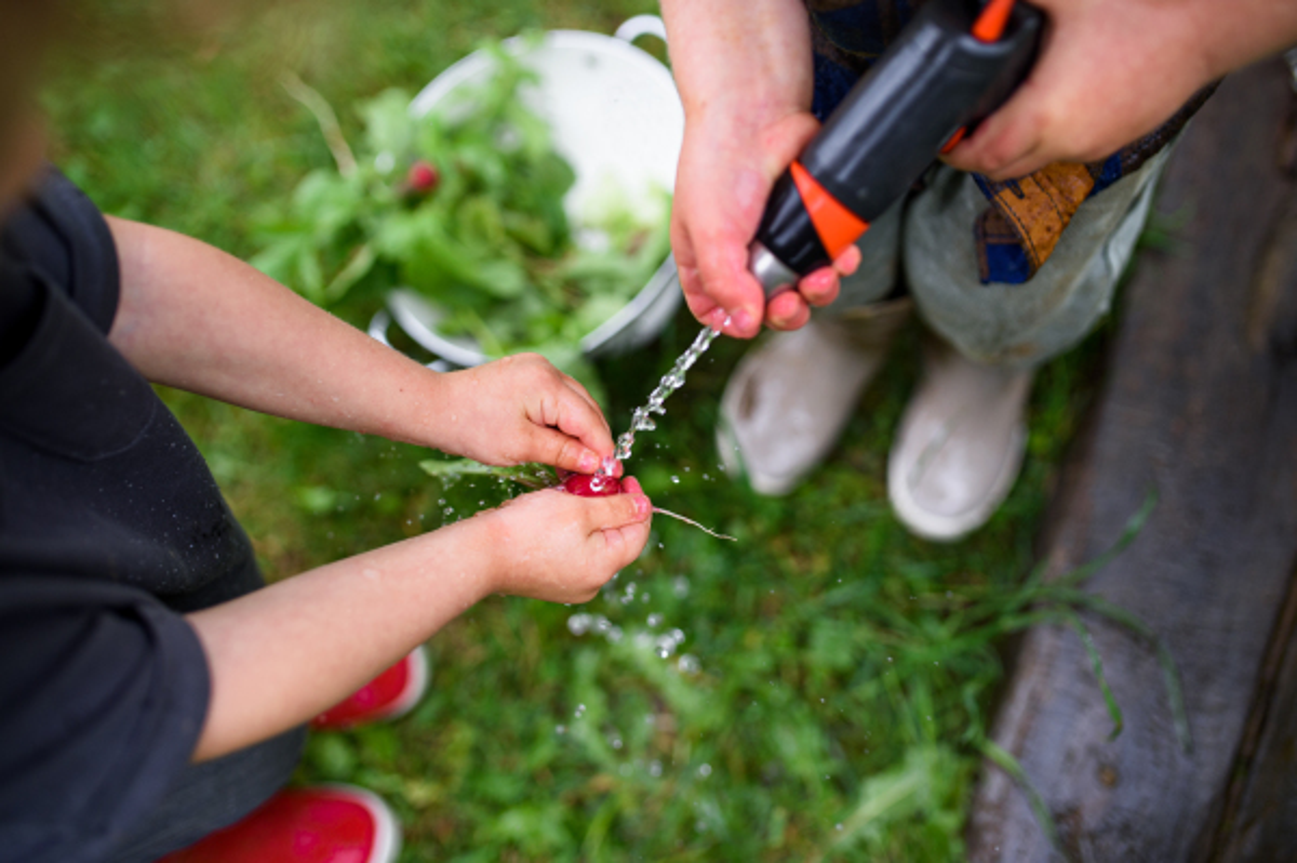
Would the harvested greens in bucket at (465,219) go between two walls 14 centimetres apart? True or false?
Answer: false
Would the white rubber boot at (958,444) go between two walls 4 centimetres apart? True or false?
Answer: false
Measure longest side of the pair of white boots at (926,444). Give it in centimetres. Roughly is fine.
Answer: Approximately 23 centimetres.
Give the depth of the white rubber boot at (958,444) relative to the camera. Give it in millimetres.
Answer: 745 millimetres from the camera.
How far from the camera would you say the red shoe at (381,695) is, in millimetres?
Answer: Roughly 727 millimetres from the viewpoint.
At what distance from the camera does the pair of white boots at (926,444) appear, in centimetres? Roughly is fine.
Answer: 76 centimetres from the camera.
